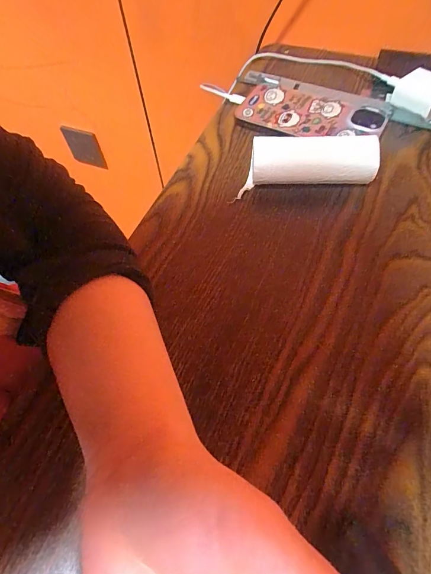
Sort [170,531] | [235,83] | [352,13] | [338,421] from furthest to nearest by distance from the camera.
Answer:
[235,83] > [352,13] > [338,421] > [170,531]

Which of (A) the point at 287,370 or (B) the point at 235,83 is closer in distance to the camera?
(A) the point at 287,370

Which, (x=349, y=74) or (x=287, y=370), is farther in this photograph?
(x=349, y=74)

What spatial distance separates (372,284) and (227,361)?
123mm

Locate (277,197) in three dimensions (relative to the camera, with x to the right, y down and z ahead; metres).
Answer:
(0.055, -0.079, 0.305)

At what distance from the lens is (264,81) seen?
1.216 ft

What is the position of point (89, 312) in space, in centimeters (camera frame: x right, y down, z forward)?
(-6.9, 1.4, 18.8)

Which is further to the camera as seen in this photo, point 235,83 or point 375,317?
point 235,83

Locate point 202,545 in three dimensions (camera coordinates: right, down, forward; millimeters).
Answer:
(-3, 70, 94)

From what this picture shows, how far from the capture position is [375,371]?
229mm

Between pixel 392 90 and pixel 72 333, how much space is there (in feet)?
1.18

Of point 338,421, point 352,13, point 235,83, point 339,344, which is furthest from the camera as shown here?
point 235,83

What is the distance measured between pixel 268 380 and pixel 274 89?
0.958 feet

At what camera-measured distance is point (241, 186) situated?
306 mm

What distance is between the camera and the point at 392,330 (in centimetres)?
24.1

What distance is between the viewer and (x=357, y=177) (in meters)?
0.29

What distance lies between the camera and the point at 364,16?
0.34 meters

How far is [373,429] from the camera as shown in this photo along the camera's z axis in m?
0.21

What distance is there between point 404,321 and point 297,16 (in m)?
0.33

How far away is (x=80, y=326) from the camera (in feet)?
0.61

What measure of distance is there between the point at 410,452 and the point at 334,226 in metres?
0.17

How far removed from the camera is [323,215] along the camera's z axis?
11.45 inches
